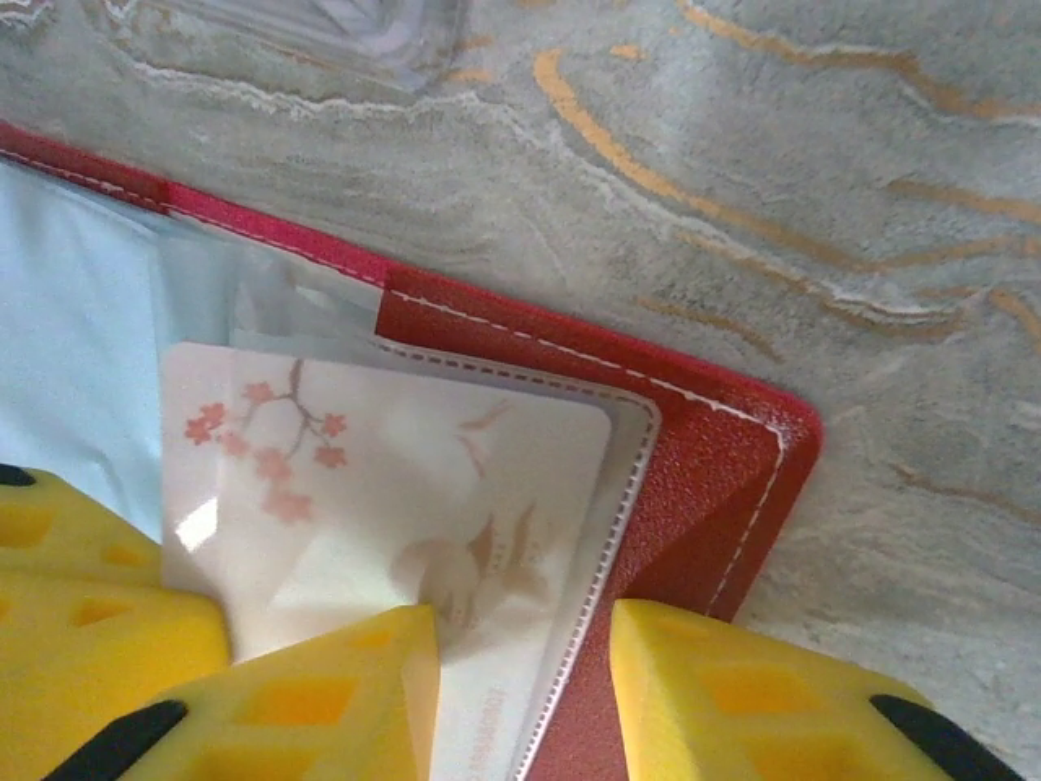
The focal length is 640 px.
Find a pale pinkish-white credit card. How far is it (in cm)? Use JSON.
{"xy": [337, 495], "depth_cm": 8.4}
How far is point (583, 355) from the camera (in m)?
0.082
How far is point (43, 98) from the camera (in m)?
0.104
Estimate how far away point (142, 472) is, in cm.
12.0
